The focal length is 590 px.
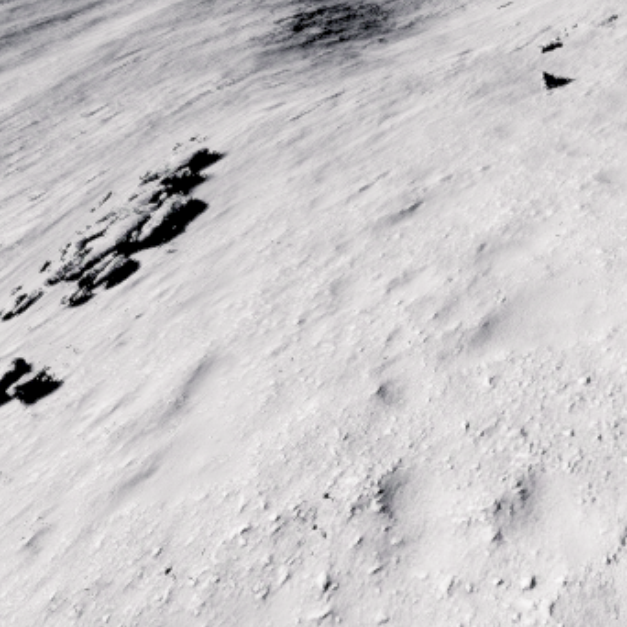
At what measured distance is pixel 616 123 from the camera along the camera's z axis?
9515mm

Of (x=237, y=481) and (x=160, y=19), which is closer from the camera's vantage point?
(x=237, y=481)

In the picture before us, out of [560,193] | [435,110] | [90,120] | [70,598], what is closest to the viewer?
[70,598]

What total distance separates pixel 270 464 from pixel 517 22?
81.2ft

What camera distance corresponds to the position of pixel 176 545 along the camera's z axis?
5671 mm

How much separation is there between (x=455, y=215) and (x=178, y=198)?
9.14 m

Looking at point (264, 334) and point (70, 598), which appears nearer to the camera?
point (70, 598)

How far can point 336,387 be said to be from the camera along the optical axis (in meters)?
6.60

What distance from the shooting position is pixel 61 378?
1058cm

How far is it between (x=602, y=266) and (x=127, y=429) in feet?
20.4

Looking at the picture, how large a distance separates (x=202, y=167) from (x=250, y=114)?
205 inches

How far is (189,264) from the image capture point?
12338mm

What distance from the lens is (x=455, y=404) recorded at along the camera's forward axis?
554cm

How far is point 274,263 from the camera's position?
10432mm

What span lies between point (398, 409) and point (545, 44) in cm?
1592

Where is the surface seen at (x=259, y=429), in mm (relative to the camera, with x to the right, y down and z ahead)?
(-557, 1241, 6556)

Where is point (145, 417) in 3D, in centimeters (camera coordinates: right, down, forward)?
(-216, 133, 804)

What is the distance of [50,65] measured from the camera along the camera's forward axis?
205 ft

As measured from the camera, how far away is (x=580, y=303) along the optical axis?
5.97 m

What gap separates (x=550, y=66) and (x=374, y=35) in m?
24.8

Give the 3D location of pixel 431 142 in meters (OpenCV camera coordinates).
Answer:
(2.69, -3.88, 12.76)

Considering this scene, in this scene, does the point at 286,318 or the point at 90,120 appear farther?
the point at 90,120

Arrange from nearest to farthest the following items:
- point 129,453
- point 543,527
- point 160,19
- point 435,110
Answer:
point 543,527, point 129,453, point 435,110, point 160,19
